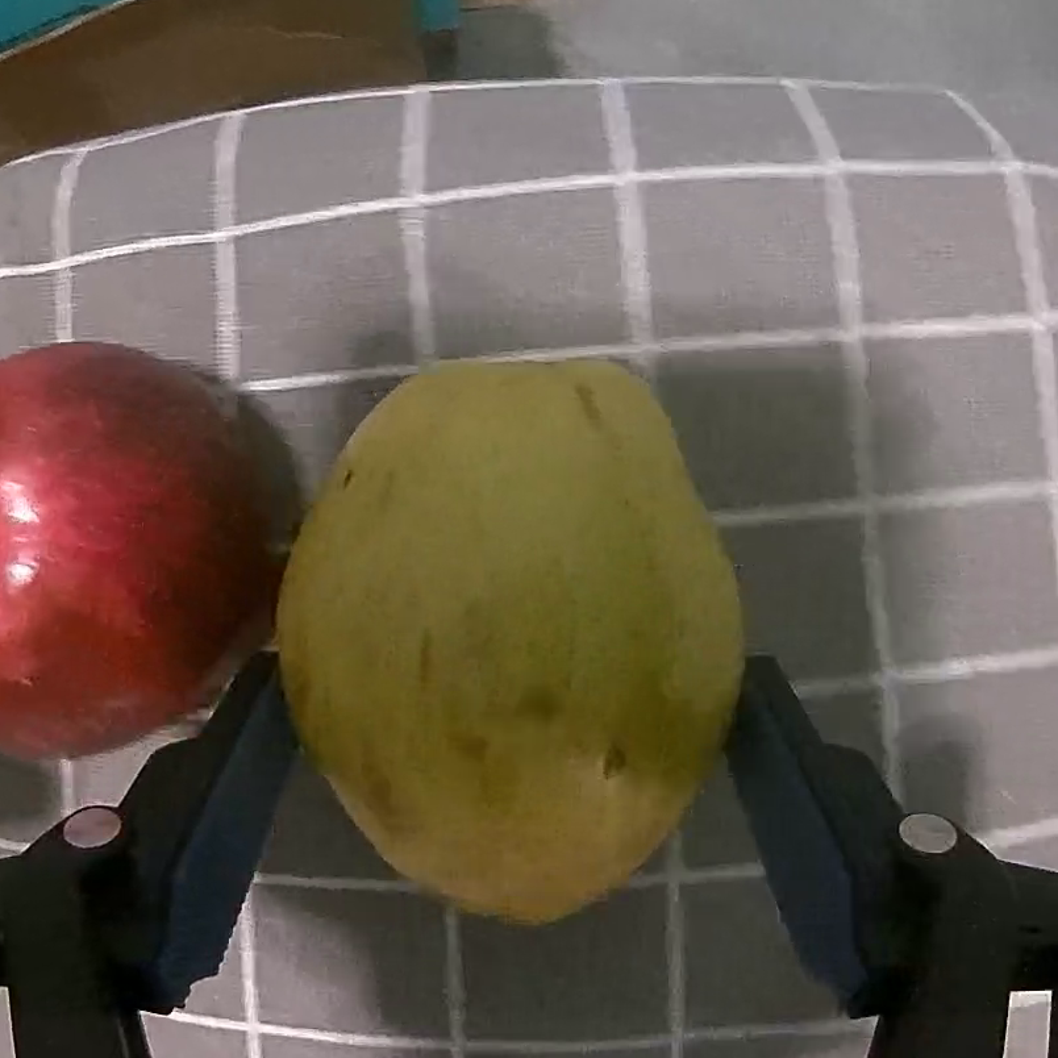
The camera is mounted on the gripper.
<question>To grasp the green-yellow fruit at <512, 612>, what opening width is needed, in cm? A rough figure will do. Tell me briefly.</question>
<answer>Measured across, the green-yellow fruit at <512, 612> comes to 6 cm.</answer>
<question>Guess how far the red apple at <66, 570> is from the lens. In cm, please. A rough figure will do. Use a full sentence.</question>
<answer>From the lens, the red apple at <66, 570> is about 10 cm away.</answer>
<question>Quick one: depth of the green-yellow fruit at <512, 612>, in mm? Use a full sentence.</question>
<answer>The camera is separated from the green-yellow fruit at <512, 612> by 87 mm.</answer>
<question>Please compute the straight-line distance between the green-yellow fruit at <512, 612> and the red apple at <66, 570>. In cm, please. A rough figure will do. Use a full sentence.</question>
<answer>The estimated distance from the red apple at <66, 570> to the green-yellow fruit at <512, 612> is 6 cm.</answer>
